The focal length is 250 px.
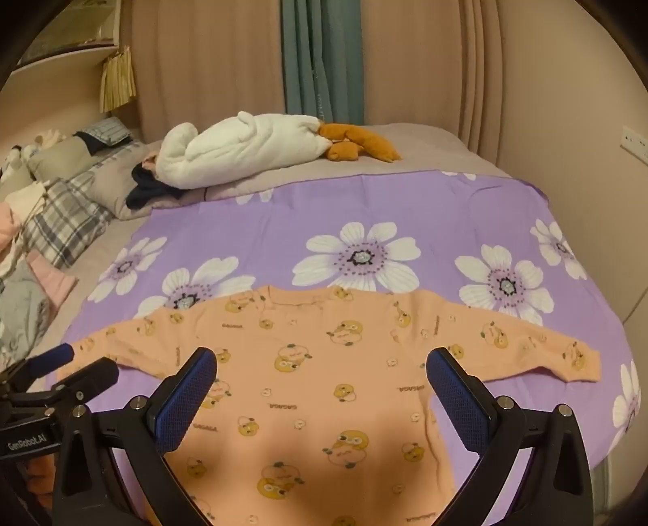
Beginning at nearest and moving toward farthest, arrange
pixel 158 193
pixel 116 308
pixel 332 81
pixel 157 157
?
pixel 116 308
pixel 157 157
pixel 158 193
pixel 332 81

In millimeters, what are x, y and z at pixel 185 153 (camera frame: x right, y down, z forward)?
(-401, -363, 580)

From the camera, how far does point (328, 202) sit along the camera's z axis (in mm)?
605

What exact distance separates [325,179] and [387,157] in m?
0.29

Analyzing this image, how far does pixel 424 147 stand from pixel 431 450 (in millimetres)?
1019

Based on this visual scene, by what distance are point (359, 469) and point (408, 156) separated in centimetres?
90.0

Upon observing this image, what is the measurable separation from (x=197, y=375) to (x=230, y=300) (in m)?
0.32

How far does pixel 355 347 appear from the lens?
31.9 cm

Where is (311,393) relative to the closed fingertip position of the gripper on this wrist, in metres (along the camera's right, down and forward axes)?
(-0.015, 0.100, 0.146)

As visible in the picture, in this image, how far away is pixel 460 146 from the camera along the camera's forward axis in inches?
37.49

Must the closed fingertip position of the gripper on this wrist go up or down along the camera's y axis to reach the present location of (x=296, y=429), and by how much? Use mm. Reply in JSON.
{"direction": "down", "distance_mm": 132}

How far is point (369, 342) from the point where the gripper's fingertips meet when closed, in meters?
0.21

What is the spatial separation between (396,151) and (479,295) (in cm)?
67.9

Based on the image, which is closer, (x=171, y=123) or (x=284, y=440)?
(x=284, y=440)

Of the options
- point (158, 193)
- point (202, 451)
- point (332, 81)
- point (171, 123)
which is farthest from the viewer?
point (171, 123)

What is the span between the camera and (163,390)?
0.235ft

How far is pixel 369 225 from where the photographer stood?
54.9 centimetres

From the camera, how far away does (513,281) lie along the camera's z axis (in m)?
0.38

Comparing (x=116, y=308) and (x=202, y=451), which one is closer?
(x=202, y=451)

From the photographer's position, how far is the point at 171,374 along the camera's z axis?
28.7cm

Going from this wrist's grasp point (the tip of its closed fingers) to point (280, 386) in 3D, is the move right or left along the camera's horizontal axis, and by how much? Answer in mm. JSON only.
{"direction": "left", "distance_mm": 53}

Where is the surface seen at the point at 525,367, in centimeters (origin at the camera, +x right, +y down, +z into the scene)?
(28.0, 12.5, 24.6)

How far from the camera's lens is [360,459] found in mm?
210

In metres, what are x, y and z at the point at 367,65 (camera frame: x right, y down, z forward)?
(0.233, -1.123, 0.947)

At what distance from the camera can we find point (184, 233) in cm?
58.3

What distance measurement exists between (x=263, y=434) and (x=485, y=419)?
250mm

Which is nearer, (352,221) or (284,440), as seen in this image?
(284,440)
